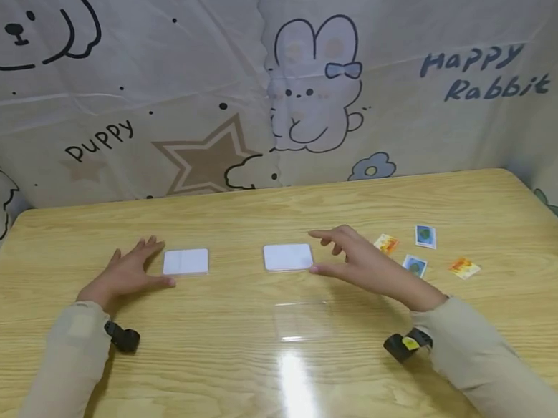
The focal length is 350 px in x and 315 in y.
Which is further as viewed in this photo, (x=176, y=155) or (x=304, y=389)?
(x=176, y=155)

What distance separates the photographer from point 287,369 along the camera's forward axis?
0.485 metres

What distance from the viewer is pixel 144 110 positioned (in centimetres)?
54.3

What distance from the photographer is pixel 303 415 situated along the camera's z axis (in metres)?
0.450

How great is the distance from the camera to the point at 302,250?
611 mm

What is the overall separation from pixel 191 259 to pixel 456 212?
1.551 feet

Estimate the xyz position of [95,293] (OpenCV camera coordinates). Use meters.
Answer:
(-0.257, 0.134, 0.466)

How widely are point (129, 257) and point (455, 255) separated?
51.9 cm

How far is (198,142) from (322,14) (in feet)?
0.938

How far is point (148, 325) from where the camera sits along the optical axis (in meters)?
0.510

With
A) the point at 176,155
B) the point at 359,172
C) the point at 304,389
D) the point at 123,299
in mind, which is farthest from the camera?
the point at 359,172

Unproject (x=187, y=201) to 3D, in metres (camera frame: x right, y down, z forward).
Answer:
(-0.187, -0.016, 0.701)

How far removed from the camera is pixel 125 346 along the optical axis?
1.567 ft

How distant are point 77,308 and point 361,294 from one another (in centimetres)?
40.6

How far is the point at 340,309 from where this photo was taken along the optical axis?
21.60 inches

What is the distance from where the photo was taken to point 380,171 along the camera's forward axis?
2.442 feet

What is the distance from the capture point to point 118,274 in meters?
0.506

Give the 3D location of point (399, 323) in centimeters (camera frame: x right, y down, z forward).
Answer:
(16.4, 17.8, 54.7)

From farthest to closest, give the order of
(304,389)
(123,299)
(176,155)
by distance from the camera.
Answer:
(176,155), (123,299), (304,389)

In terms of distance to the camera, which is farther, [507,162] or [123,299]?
[507,162]

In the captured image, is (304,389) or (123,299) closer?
(304,389)

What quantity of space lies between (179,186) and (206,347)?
34.5 cm

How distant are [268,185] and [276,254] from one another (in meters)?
0.187
